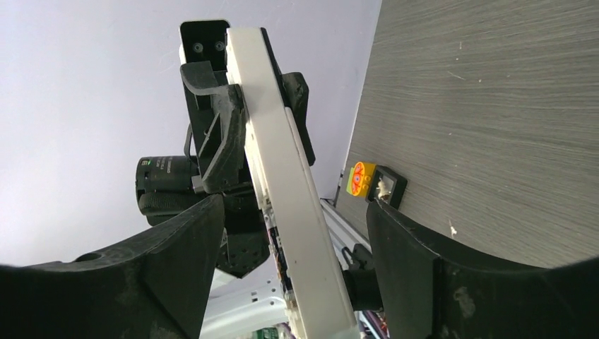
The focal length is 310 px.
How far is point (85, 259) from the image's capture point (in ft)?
0.241

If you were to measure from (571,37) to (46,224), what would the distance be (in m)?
0.864

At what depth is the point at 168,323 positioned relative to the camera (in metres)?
0.088

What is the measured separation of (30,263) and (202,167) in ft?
2.227

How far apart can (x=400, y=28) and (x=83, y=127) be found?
2.036ft

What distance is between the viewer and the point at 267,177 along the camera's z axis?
0.130m

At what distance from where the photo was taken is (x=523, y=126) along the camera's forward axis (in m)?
0.314

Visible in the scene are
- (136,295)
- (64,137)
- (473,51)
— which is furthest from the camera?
(64,137)

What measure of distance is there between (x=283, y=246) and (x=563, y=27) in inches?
13.81

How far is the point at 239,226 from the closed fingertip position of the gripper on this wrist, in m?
0.175

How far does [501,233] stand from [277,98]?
306 millimetres

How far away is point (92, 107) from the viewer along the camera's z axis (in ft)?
1.898

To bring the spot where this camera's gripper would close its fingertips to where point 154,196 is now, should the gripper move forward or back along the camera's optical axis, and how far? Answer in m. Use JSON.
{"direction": "forward", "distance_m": 0.121}

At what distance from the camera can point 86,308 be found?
5.6cm

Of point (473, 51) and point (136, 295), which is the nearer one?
point (136, 295)

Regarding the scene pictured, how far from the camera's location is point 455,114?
15.77 inches

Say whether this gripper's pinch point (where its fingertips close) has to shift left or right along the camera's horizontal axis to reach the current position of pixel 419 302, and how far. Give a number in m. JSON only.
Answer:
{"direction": "right", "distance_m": 0.036}

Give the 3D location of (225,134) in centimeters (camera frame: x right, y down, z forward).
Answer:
(-3.8, -1.8, 15.3)

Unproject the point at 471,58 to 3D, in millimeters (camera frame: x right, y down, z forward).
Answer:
(217, -142, 386)

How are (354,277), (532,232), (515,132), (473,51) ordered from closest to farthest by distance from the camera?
1. (532,232)
2. (515,132)
3. (473,51)
4. (354,277)

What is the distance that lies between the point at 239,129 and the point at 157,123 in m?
0.546

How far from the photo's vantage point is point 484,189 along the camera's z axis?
34.9 cm

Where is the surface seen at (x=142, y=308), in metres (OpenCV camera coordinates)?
(-0.038, 0.033, 0.073)

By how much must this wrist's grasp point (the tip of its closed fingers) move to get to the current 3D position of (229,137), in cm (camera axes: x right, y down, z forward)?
(-3.2, -3.3, 0.1)

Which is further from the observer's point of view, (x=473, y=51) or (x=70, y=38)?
(x=70, y=38)

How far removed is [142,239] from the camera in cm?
9.1

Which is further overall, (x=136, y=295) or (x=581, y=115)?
(x=581, y=115)
